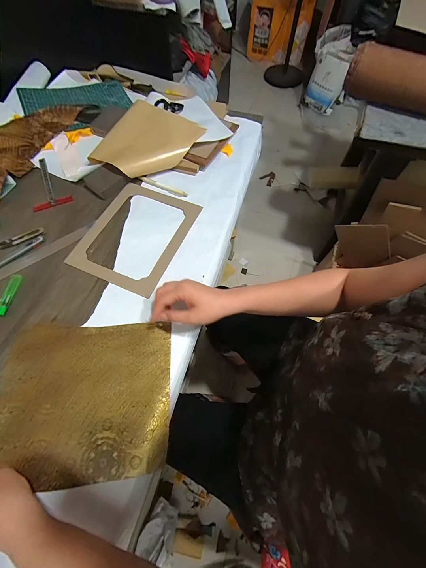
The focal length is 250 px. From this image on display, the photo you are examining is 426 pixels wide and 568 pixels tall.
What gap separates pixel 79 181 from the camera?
604mm

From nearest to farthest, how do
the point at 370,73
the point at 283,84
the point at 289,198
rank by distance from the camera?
the point at 370,73 < the point at 289,198 < the point at 283,84

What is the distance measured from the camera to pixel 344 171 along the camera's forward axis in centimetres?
128.6

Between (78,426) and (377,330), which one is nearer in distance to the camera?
(377,330)

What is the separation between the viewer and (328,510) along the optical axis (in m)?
0.209

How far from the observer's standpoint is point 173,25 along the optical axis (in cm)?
98.7

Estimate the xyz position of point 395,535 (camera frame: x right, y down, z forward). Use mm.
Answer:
(123, 169, 168)

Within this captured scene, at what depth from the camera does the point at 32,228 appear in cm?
54.6

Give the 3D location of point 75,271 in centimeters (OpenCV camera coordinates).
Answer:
(-27.8, -2.5, 50.5)

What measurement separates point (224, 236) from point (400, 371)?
1.342 ft

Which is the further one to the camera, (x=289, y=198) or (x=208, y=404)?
(x=289, y=198)

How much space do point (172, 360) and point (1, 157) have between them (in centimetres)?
63.9

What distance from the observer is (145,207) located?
580mm

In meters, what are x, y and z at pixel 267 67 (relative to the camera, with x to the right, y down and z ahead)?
(0.473, -1.888, 2.179)

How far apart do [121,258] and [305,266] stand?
1.052 m

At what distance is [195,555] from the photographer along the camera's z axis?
82.0cm

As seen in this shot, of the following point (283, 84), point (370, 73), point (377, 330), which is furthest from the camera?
point (283, 84)

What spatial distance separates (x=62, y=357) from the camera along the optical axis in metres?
0.425

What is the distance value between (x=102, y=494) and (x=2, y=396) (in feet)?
0.719

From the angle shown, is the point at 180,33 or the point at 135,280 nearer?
the point at 135,280

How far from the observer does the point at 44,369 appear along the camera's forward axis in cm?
41.7

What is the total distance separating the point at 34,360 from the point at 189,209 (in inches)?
16.55

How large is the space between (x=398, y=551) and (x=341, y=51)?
7.518 feet
